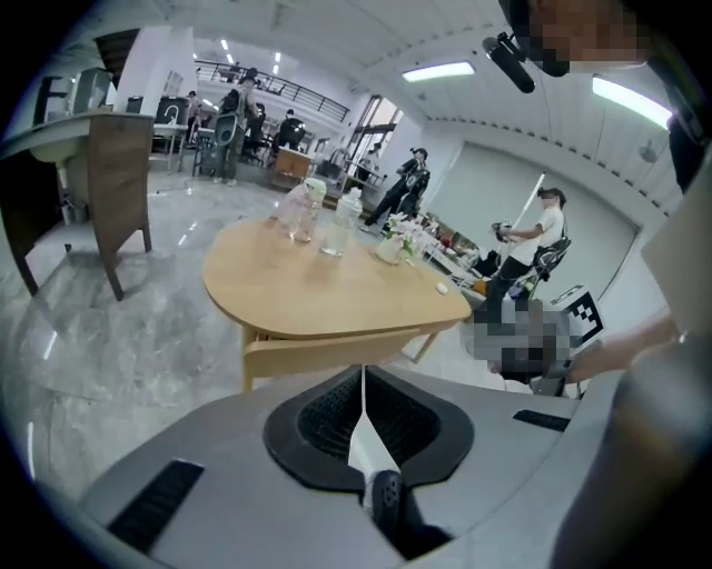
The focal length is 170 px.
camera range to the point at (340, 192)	139.9 inches
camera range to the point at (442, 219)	120.4 inches
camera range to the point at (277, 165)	91.9 inches
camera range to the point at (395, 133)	137.0 inches
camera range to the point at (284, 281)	13.0 inches
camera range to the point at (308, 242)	20.3 inches
